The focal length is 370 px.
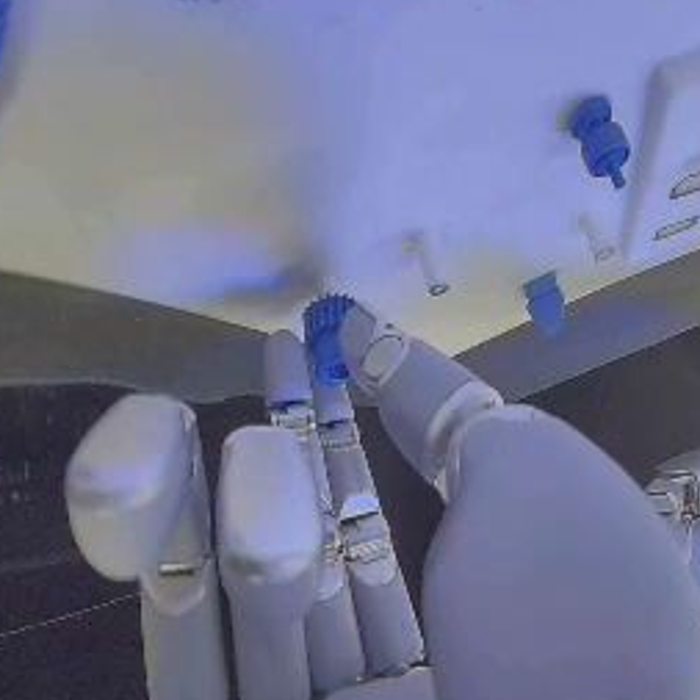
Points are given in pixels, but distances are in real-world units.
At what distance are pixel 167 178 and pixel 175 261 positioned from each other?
0.03 m

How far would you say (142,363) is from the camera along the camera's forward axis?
0.17 metres

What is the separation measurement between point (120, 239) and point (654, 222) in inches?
8.16

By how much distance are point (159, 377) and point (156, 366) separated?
1.3 cm

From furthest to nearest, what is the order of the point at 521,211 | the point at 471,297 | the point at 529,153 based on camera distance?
the point at 471,297, the point at 521,211, the point at 529,153

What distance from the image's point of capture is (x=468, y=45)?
0.247ft

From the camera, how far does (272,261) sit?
5.22 inches

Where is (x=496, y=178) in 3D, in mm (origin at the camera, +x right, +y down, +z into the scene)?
(47, -49, 118)

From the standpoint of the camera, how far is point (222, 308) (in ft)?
0.48

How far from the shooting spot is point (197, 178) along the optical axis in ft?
0.30

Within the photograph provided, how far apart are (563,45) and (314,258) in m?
0.10

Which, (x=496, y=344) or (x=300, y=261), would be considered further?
(x=496, y=344)

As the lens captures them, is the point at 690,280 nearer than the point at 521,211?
No

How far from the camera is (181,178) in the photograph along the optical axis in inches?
3.57

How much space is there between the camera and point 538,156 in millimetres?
110

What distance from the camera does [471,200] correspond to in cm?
12.7

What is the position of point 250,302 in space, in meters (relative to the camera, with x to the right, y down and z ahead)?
(-0.040, -0.016, 0.150)

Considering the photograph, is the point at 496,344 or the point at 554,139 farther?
the point at 496,344

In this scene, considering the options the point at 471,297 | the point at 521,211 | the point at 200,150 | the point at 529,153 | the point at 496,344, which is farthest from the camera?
the point at 496,344

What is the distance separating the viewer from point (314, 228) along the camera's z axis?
123 millimetres

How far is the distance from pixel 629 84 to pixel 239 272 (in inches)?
5.26

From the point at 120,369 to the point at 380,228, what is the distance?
0.413 feet

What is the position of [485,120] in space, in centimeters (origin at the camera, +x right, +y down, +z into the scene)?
(3.5, -5.3, 9.5)
